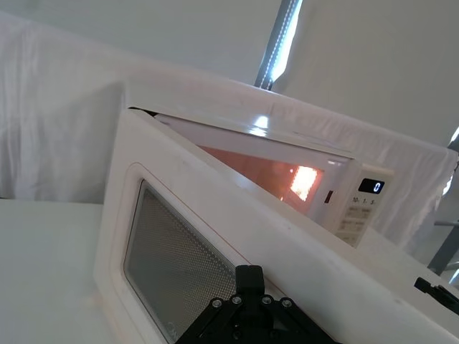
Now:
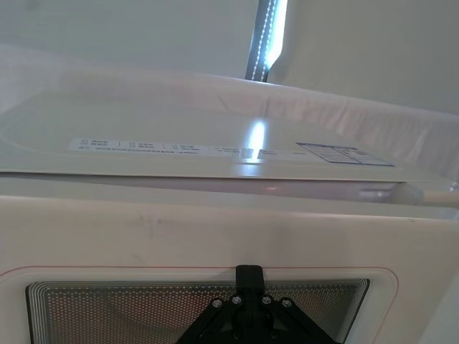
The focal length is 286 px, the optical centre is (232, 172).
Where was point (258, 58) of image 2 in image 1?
[266, 72]
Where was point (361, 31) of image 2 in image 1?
[348, 62]
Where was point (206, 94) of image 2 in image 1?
[231, 94]
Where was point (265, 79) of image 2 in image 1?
[269, 89]
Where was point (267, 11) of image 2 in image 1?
[278, 38]
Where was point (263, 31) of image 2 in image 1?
[273, 52]
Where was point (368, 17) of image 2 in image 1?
[354, 52]
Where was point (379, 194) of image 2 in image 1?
[339, 164]
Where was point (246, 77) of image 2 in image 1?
[255, 85]
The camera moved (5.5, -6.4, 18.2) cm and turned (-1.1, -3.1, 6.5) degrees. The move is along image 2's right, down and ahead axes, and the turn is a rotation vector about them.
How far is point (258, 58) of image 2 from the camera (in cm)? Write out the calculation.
Same point in image 1: (266, 72)
Lens distortion: small
Without the rotation = (266, 72) rotated by (1.1, 3.1, -6.5) degrees = (270, 61)
Parallax in x = 270 - 258 = 12 px
Pixels from centre = 270 - 232 = 38 px
Depth = (focal length · move right - pixels from centre · move ahead) / parallax = (286 · 5.5 - 38 · 18.2) / 12 = (1573 - 691.6) / 12 = 881.4 / 12 = 73.5 cm
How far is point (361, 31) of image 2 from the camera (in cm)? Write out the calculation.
Same point in image 1: (348, 62)
Lens distortion: small
Without the rotation = (348, 62) rotated by (1.1, 3.1, -6.5) degrees = (353, 39)
Parallax in x = 353 - 361 = -8 px, too small to triangulate
Depth ≈ 77.9 cm
